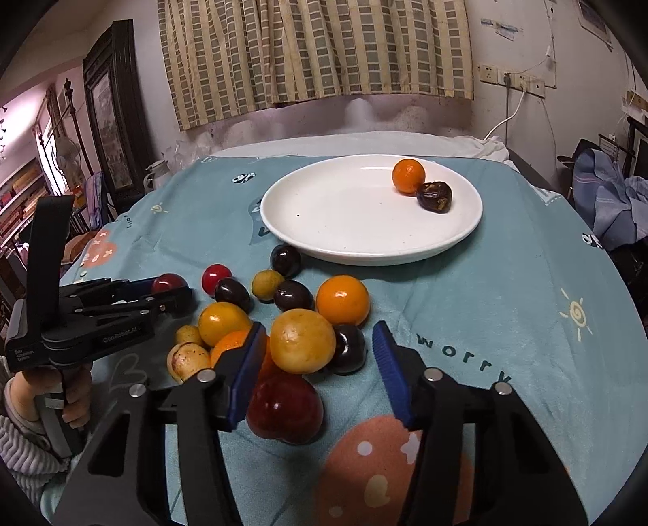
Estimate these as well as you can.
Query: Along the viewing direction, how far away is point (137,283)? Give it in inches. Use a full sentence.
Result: Measured from the camera, point (137,283) is 7.6 inches away.
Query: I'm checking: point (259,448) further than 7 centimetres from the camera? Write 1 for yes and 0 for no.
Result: 1
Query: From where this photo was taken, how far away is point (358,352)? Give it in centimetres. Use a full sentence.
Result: Point (358,352) appears at a camera distance of 14.2 centimetres.
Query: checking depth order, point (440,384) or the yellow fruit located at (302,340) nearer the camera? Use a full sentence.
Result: From the camera's viewpoint, the closer of point (440,384) and the yellow fruit located at (302,340) is point (440,384).
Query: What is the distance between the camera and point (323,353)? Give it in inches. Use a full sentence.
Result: Point (323,353) lies at roughly 4.9 inches from the camera.
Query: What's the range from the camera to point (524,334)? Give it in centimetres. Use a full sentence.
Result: The z-distance from the camera to point (524,334) is 12.7 centimetres.
